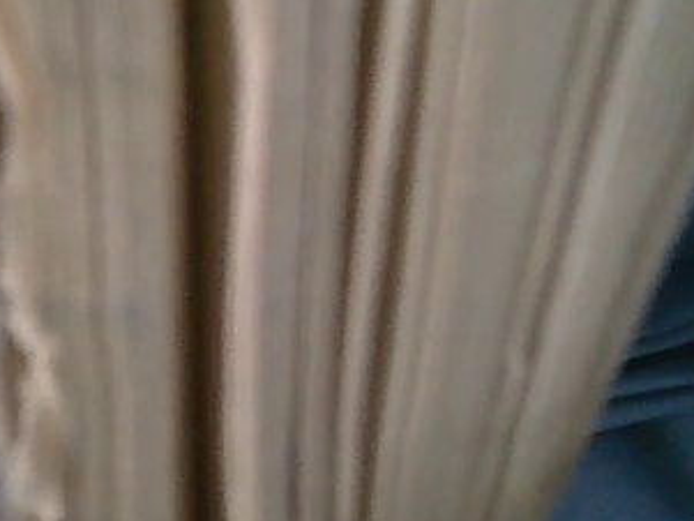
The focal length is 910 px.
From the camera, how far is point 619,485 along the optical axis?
0.275 meters

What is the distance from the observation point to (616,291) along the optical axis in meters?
0.055

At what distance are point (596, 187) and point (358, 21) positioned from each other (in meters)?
0.016

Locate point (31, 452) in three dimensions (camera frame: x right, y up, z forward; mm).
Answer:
(-19, -11, 51)

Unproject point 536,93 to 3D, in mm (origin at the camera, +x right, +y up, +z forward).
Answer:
(10, 9, 50)

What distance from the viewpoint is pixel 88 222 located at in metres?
0.049

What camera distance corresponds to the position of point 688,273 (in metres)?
0.265

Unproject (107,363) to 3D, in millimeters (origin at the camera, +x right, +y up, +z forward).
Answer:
(-14, -6, 50)

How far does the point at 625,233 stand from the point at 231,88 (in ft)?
0.078

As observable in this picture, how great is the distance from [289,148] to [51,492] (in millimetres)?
24

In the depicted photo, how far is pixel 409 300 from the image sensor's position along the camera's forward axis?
51 millimetres

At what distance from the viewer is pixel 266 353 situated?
51 mm

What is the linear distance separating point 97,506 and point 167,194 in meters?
0.019

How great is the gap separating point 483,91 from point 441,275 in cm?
1.0

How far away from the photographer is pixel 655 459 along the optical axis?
0.892ft

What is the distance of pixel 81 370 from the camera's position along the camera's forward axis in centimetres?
5.0

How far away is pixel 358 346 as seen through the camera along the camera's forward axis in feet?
0.169
